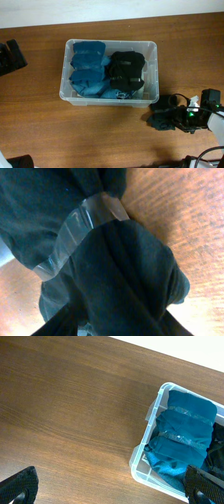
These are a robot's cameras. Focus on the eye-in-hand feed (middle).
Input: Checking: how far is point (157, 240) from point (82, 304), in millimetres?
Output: Around 55 mm.
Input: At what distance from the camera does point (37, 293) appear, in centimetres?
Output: Around 22.9 cm.
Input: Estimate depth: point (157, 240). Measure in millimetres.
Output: Around 84 mm.
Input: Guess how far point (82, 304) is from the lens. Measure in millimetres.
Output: Around 83 mm.
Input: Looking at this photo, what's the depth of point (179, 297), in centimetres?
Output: Around 9.7 cm.
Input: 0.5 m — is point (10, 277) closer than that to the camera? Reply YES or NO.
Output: YES.
